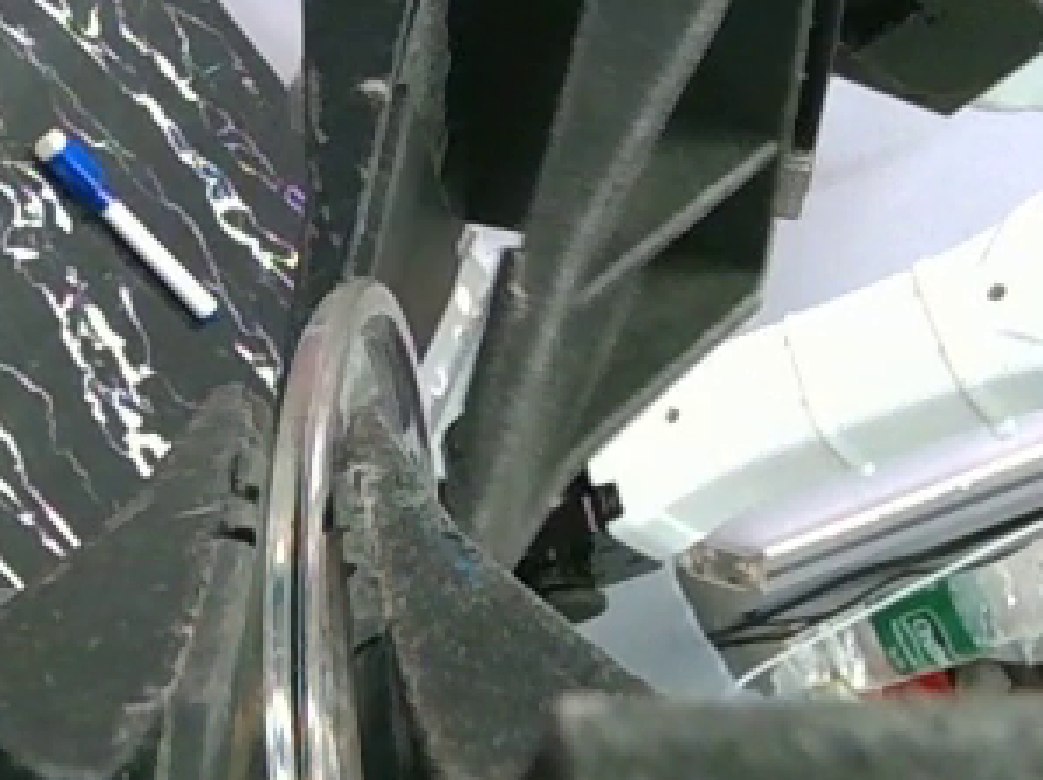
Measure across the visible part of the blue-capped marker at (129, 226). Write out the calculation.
Real span ≈ 10.9 cm
Endpoints: (42, 139), (216, 312)
Span in pixels = sqrt((216 - 42)^2 + (312 - 139)^2) = 245 px
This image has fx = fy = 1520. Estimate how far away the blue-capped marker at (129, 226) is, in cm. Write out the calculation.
Distance from the camera = focal length * real span / span in pixels = 1520 * 10.9 / 245 = 67.6 cm
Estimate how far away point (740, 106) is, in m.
0.197
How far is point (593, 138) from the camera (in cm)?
16.6
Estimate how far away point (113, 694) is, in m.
0.076
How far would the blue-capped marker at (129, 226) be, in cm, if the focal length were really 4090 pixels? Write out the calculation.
Distance from the camera = focal length * real span / span in pixels = 4090 * 10.9 / 245 = 182.0 cm
